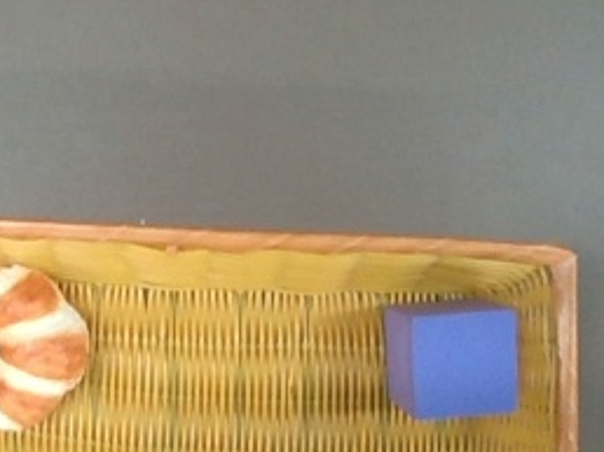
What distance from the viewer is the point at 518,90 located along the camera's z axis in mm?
609

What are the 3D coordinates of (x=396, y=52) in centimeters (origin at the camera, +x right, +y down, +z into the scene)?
(5.7, -10.8, 59.6)

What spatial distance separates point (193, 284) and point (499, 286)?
0.612 ft

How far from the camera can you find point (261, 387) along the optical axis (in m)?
0.577

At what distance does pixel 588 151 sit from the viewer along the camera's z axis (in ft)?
2.025

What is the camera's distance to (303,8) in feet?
1.922

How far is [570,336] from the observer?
0.548 metres

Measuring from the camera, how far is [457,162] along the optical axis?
603mm

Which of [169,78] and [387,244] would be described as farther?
[169,78]

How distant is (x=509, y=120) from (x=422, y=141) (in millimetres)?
57

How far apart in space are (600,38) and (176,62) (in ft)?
0.886

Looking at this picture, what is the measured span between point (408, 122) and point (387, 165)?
30 millimetres

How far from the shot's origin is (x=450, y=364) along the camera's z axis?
53.1 cm

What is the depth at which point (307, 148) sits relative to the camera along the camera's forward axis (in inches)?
23.12

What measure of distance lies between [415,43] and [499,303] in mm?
172

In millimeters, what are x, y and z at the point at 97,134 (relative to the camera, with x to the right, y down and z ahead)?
(-129, -57, 564)

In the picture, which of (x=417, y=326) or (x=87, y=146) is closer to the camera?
(x=417, y=326)

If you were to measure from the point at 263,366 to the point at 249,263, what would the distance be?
79 millimetres

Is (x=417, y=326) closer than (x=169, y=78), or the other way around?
(x=417, y=326)

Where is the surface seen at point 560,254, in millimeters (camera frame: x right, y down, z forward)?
(146, 17, 544)

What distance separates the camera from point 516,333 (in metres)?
0.568
